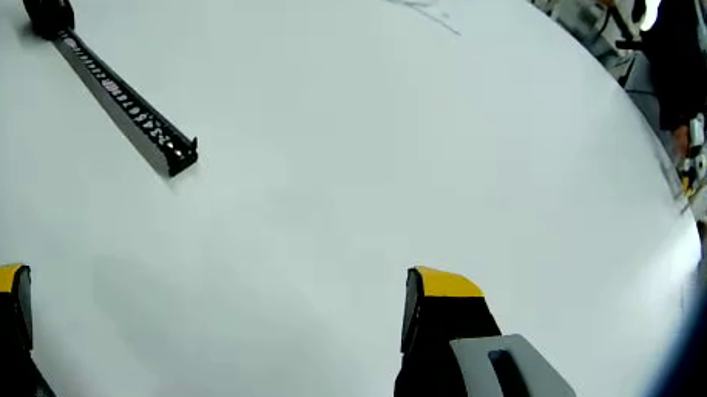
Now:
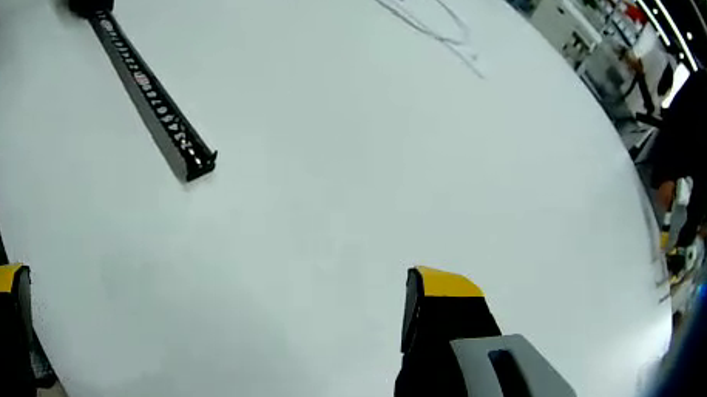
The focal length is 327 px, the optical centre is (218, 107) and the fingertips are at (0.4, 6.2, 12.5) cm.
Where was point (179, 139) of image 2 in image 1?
[156, 135]
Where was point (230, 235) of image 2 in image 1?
[225, 224]
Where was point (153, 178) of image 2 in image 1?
[136, 178]
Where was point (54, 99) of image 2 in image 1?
[26, 119]
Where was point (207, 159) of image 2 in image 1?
[188, 149]
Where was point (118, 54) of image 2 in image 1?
[84, 67]
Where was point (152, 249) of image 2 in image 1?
[143, 251]
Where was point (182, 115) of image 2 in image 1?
[156, 111]
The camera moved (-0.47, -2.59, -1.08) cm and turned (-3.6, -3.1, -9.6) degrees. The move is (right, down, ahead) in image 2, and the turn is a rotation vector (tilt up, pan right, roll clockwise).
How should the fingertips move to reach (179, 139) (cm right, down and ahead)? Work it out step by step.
Same point in image 1: (156, 135)
Lens distortion: small
Without the rotation = (156, 135) rotated by (3.6, 3.1, 9.6) degrees = (172, 105)
Parallax in y = 105 - 139 = -34 px
Pixels from centre = 105 - 107 = -2 px
Depth = (focal length * move down - pixels from centre * move ahead) / parallax = (327 * (-2.59) - (-2) * (-1.08)) / (-34) = (-846.93 - 2.16) / (-34) = -849.09 / (-34) = 25.0 cm
Right of the camera = (x - centre x) * depth / focal length = (179 - 218) * 25.0 / 327 = -3.0 cm
Down from the camera = (y - centre y) * depth / focal length = (139 - 107) * 25.0 / 327 = 2.4 cm
From the fingertips = (right, down, depth) - fingertips = (-3.0, 2.4, 25.0) - (0.4, 6.2, 12.5) = (-3.4, -3.8, 12.5) cm
Between the fingers? no
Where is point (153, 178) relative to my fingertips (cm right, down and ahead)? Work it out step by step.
Same point in image 1: (136, 178)
Lens distortion: small
Without the rotation = (136, 178) rotated by (3.6, 3.1, 9.6) degrees = (147, 143)
Parallax in y = 143 - 178 = -35 px
Pixels from centre = 143 - 107 = 36 px
Depth = (focal length * move down - pixels from centre * move ahead) / parallax = (327 * (-2.59) - 36 * (-1.08)) / (-35) = (-846.93 - (-38.88)) / (-35) = -808.05 / (-35) = 23.1 cm
Right of the camera ~ -4.7 cm
Down from the camera ~ 5.2 cm
From the fingertips = (right, down, depth) - fingertips = (-4.7, 5.2, 23.1) - (0.4, 6.2, 12.5) = (-5.1, -1.0, 10.6) cm
Between the fingers? no
